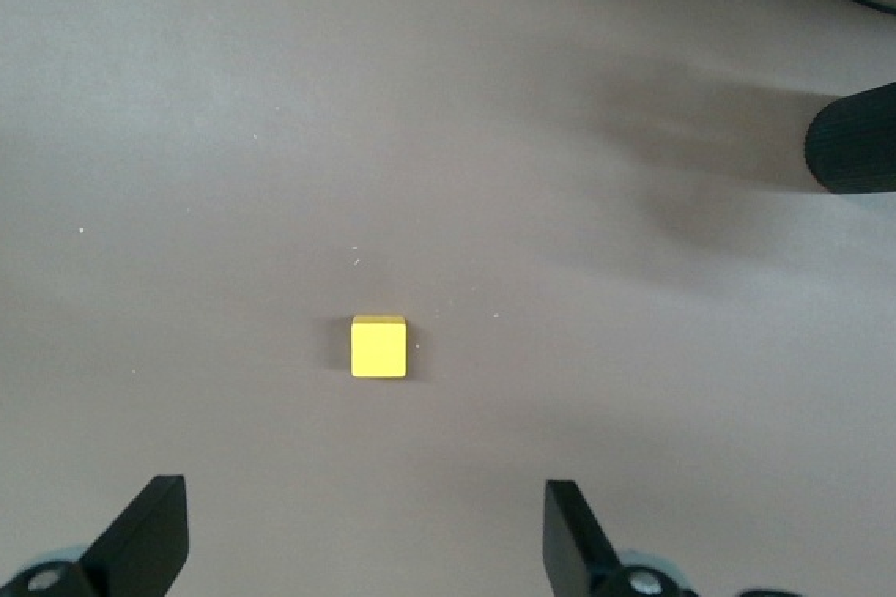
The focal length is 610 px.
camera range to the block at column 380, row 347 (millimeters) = 555
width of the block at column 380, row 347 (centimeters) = 5.1
